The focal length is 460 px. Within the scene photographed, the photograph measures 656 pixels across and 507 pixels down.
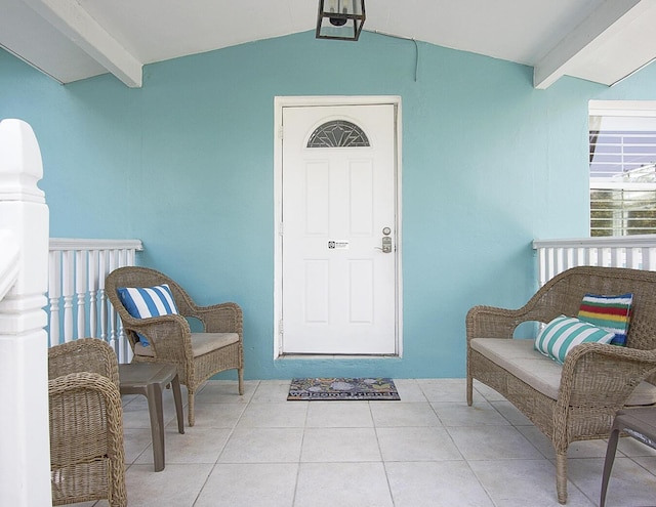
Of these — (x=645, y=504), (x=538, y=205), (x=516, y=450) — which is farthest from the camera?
(x=538, y=205)

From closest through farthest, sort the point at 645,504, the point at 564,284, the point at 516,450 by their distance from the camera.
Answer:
1. the point at 645,504
2. the point at 516,450
3. the point at 564,284

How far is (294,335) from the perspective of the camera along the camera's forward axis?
3.73m

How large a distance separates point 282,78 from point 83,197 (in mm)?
1832

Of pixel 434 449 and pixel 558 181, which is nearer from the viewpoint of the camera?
pixel 434 449

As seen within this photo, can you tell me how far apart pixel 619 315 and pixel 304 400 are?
1.91 m

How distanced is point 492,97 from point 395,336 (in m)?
2.02

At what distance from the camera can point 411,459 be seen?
2.24m

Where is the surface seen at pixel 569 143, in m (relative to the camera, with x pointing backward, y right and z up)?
(-3.61, 1.89, 0.86)

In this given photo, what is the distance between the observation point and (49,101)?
12.2 feet

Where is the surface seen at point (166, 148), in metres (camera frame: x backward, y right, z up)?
(-3.64, -1.27, 0.83)

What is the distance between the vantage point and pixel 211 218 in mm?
3623

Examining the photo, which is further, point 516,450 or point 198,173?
point 198,173

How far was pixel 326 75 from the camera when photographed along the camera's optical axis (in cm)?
359

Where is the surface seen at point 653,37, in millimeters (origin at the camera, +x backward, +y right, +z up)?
(-2990, 2104, 1398)

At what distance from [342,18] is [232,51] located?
184 centimetres

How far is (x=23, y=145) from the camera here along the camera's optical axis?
840 millimetres

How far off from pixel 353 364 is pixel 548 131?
236 cm

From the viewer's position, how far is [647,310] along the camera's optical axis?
2.11 m

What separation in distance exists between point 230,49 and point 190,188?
114 cm

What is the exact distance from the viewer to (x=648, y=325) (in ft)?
6.84

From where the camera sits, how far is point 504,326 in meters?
2.96
